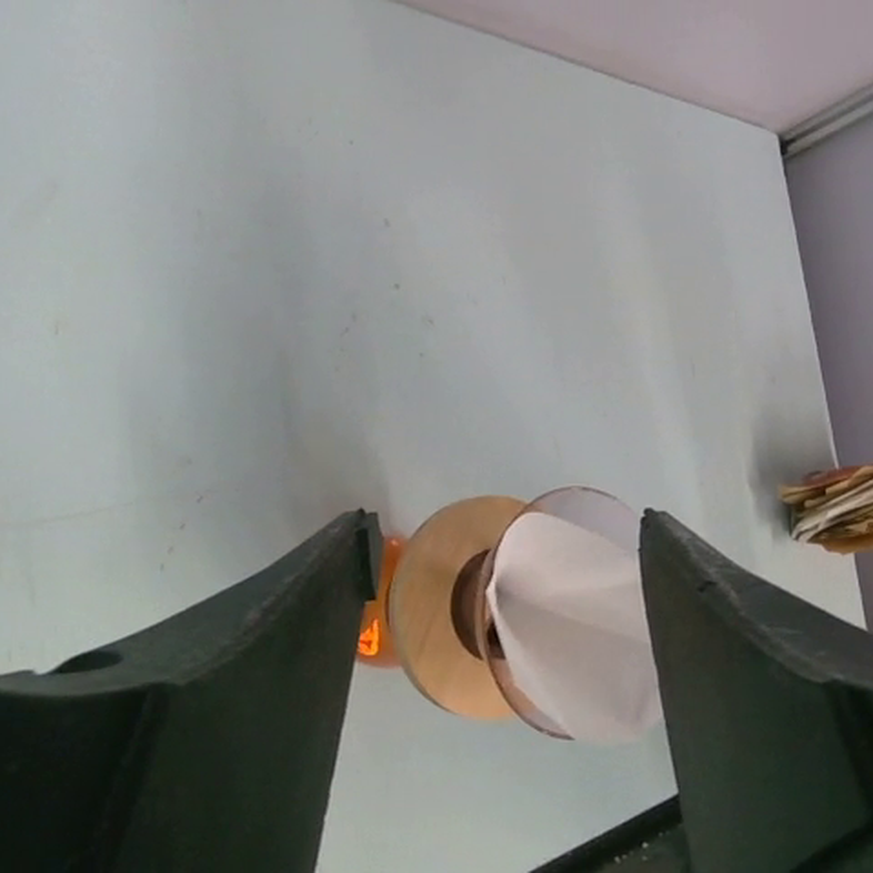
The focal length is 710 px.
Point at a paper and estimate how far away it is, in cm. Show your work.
Pixel: (564, 592)
Opposite edges: (552, 515), (588, 741)
Apparent size = √((588 - 552)² + (741 - 515)²) = 229 px
Actual size ≈ 10.0 cm
Distance from the camera = focal length · actual size / apparent size = 710 · 10.0 / 229 = 31.0 cm
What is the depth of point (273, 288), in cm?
48.1
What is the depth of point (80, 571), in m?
0.389
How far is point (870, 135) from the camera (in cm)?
89.0
